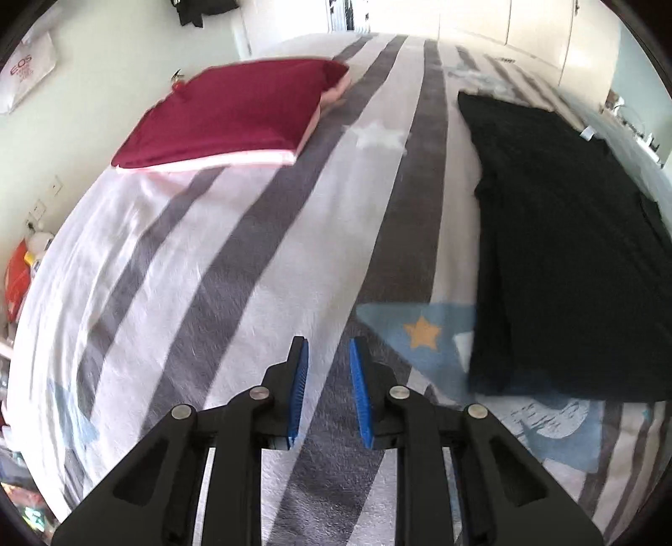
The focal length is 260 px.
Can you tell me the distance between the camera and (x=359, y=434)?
129 millimetres

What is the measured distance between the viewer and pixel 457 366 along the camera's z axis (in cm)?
13.7

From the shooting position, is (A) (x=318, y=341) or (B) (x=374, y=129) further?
(B) (x=374, y=129)

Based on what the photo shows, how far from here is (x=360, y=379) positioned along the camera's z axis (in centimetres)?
8.6

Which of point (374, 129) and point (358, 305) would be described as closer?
point (358, 305)

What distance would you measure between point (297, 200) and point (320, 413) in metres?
0.17

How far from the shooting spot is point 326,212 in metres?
0.21

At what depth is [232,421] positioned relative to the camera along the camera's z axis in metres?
0.06

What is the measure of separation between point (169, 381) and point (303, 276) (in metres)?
0.13

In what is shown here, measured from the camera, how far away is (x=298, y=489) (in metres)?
0.11

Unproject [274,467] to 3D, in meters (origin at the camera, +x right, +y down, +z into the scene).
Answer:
(-0.033, 0.118, 0.122)

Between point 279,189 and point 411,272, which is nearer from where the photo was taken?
point 411,272

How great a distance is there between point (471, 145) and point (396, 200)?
0.493 ft

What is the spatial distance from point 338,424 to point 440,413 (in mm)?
87

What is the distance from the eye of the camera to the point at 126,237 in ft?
0.76

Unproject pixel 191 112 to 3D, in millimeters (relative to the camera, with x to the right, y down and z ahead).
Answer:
(-191, -224, 270)

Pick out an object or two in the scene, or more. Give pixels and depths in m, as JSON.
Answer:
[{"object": "folded dark red garment", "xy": [235, 113], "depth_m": 0.247}, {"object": "striped bedcover", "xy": [235, 261], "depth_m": 0.195}]

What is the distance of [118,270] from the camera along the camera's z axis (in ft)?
0.69
